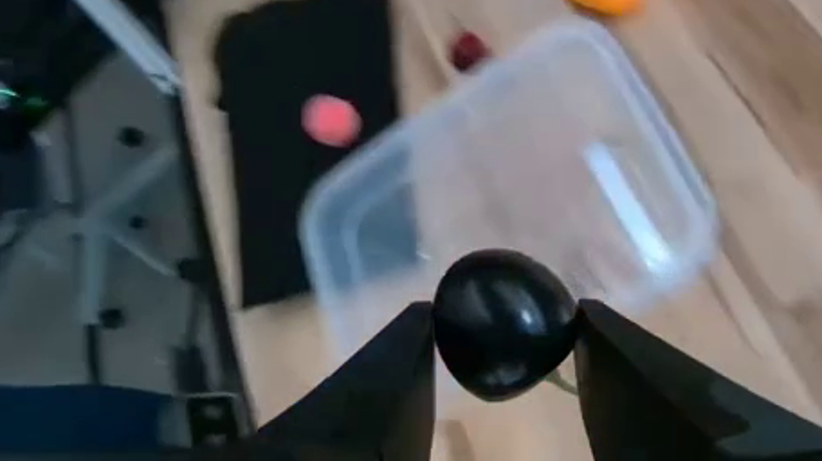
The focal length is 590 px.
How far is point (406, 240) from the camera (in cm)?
35.3
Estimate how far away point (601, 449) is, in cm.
8.9
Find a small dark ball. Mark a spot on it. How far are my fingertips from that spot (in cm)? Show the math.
Where the fingertips would meet: pixel (511, 328), depth ≈ 10.9 cm
Small dark ball: pixel (503, 299), depth ≈ 9.9 cm
Ahead = object depth - fingertip depth = 9.9 - 10.9 = -1.0 cm
Right of the fingertips ≈ -0.2 cm
Down from the fingertips ≈ -0.7 cm
Total distance = sqrt(ahead^2 + right^2 + down^2) = sqrt((-1.0)^2 + (-0.2)^2 + (-0.7)^2) = 1.2 cm
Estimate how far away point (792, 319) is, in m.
0.258
